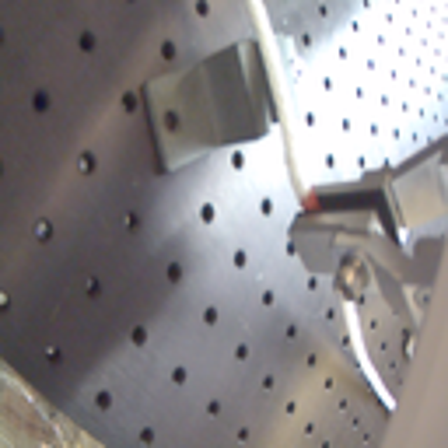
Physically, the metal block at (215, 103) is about 5 cm in length.
